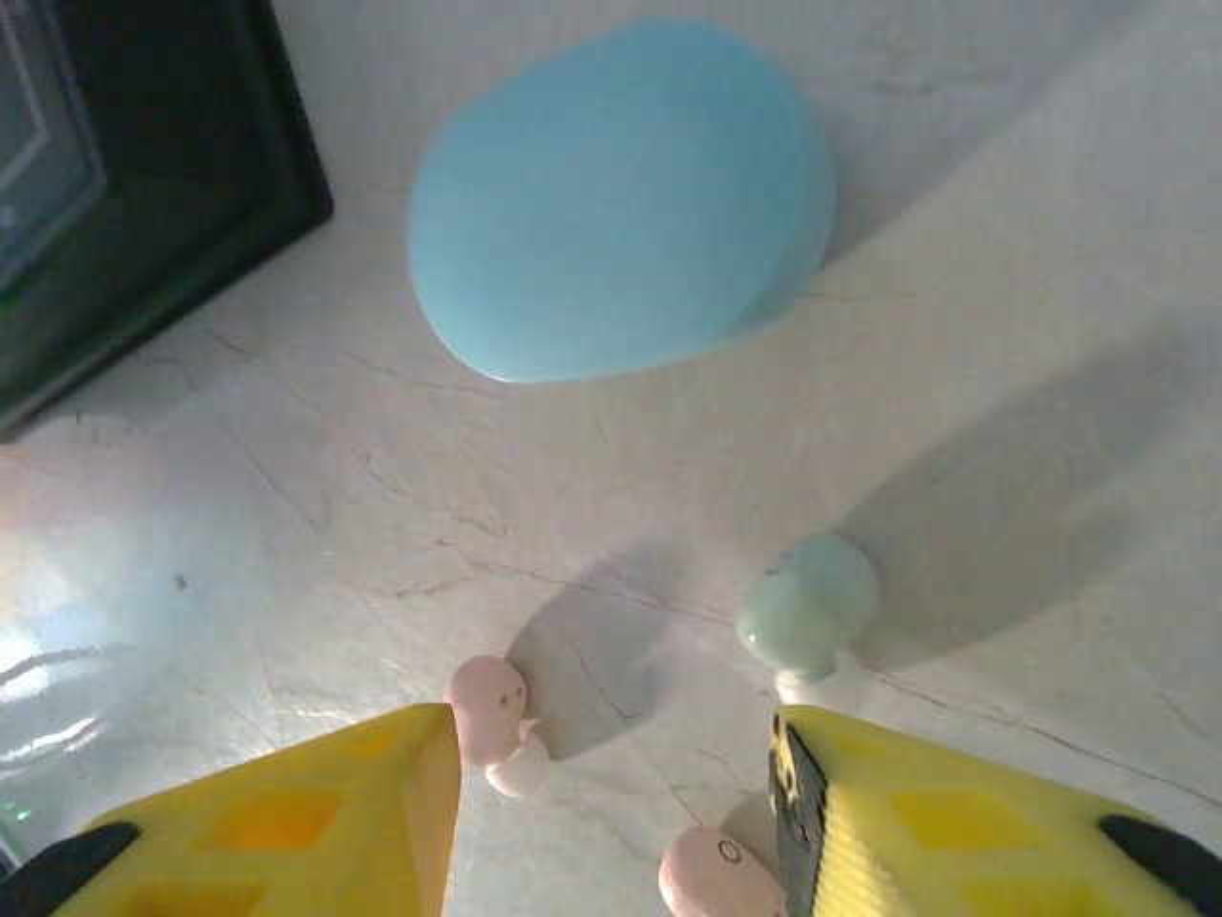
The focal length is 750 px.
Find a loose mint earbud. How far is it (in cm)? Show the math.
Position in the image: (806, 600)
Edges: (766, 572), (855, 638)
Size in the image = sqrt((855 - 766)^2 + (638 - 572)^2) = 111 px
Actual size ≈ 1.6 cm
Distance = focal length * actual size / size in the image = 750 * 1.6 / 111 = 10.8 cm
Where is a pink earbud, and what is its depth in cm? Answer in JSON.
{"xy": [493, 717], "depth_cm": 13.8}
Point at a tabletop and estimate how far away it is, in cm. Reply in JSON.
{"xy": [1070, 287], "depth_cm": 9.0}
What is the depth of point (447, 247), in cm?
10.6
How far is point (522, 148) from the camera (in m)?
0.097
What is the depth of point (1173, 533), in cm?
8.9
